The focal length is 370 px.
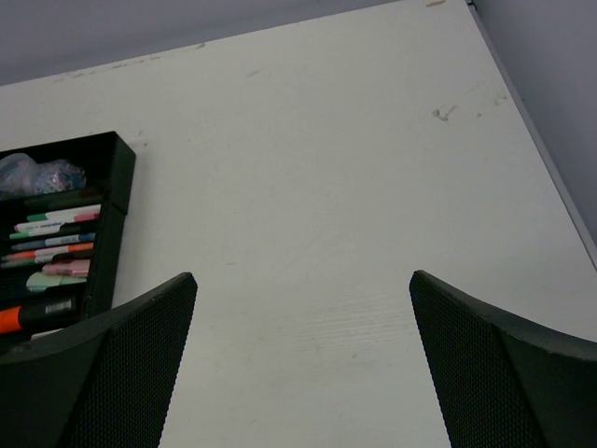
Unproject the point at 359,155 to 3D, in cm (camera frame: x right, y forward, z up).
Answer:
(7.2, 49.1, 9.9)

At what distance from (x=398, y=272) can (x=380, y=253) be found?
0.100 feet

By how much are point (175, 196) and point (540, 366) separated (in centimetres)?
49.6

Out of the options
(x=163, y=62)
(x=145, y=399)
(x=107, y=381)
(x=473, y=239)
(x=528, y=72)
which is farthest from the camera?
(x=163, y=62)

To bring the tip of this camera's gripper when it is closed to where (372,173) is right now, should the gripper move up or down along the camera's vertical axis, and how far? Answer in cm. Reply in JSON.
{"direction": "up", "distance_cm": 9.1}

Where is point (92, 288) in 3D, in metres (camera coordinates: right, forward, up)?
(-0.240, 0.410, -0.066)

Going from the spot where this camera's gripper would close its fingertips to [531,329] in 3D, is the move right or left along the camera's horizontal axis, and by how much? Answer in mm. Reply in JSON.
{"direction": "right", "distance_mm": 56}

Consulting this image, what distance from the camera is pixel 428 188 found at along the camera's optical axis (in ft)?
1.493

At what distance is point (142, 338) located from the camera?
102 mm

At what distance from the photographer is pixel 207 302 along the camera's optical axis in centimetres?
43.3

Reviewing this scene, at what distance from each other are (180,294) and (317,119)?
438mm

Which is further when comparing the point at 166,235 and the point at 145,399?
the point at 166,235

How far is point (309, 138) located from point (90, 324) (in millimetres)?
452

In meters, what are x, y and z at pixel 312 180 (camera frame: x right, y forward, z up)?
(0.009, 0.484, 0.065)

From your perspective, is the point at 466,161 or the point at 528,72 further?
the point at 528,72

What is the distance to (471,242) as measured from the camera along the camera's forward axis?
1.371 ft

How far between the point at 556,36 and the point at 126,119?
0.615 meters

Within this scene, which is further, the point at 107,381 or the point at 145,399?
the point at 145,399

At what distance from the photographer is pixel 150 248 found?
0.476 meters

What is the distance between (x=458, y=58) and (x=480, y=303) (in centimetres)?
53.9

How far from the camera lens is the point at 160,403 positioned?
0.116 m

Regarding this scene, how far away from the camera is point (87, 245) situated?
47.9cm

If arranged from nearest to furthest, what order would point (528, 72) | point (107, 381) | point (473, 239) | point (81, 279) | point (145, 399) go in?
1. point (107, 381)
2. point (145, 399)
3. point (473, 239)
4. point (81, 279)
5. point (528, 72)

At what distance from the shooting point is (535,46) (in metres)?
0.481

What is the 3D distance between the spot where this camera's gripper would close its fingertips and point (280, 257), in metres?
0.297

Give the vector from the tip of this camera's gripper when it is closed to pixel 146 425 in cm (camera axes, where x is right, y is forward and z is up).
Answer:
(-4.5, -4.4, -3.9)

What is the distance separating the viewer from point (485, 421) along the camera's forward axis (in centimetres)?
9.2
